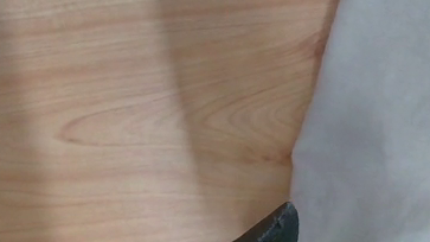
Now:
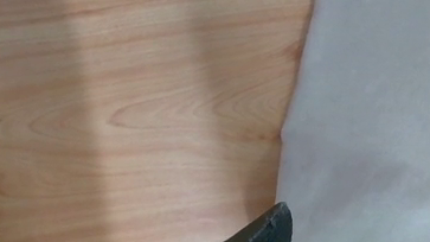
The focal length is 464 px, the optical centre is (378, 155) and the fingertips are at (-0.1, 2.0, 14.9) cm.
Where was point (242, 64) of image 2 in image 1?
[242, 62]
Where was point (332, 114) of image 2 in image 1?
[360, 131]
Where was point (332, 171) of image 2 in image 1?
[356, 204]
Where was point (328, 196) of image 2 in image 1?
[350, 235]
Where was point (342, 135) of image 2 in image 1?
[372, 158]
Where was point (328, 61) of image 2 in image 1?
[359, 61]
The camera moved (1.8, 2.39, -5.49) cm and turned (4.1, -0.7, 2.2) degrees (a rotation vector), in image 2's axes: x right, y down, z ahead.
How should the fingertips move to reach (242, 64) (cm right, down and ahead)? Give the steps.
In image 1: (242, 62)
Lens distortion: small
Corrected for the turn = (242, 62) rotated by (-4.1, 0.7, -2.2) degrees = (247, 101)
Parallax in y = 101 − 64 = 37 px
Pixels from centre = 101 − 155 = -54 px
Depth = (focal length × move down − pixels from centre × move ahead) ÷ parallax = (464 × 2.39 − (-54) × (-5.49)) ÷ 37 = (1108.96 − 296.46) ÷ 37 = 812.5 ÷ 37 = 22.0 cm
Right of the camera = (x − centre x) × depth ÷ focal length = (242 − 378) × 22.0 ÷ 464 = -6.4 cm
Down from the camera = (y − centre y) × depth ÷ focal length = (64 − 155) × 22.0 ÷ 464 = -4.3 cm
Offset = (right, down, depth) − fingertips = (-6.4, -4.3, 22.0) − (-0.1, 2.0, 14.9) = (-6.3, -6.3, 7.1) cm
Between the fingers? no
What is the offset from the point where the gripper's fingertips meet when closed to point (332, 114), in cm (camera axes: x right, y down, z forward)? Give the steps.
In image 1: (360, 131)
Lens distortion: small
Corrected for the turn = (360, 131) rotated by (-4.1, 0.7, -2.2) degrees = (365, 165)
Parallax in y = 165 − 114 = 51 px
Pixels from centre = 165 − 155 = 10 px
Depth = (focal length × move down − pixels from centre × move ahead) ÷ parallax = (464 × 2.39 − 10 × (-5.49)) ÷ 51 = (1108.96 − (-54.9)) ÷ 51 = 1163.86 ÷ 51 = 22.8 cm
Right of the camera = (x − centre x) × depth ÷ focal length = (332 − 378) × 22.8 ÷ 464 = -2.3 cm
Down from the camera = (y − centre y) × depth ÷ focal length = (114 − 155) × 22.8 ÷ 464 = -2.0 cm
Offset = (right, down, depth) − fingertips = (-2.3, -2.0, 22.8) − (-0.1, 2.0, 14.9) = (-2.2, -4.0, 7.9) cm
Between the fingers? no
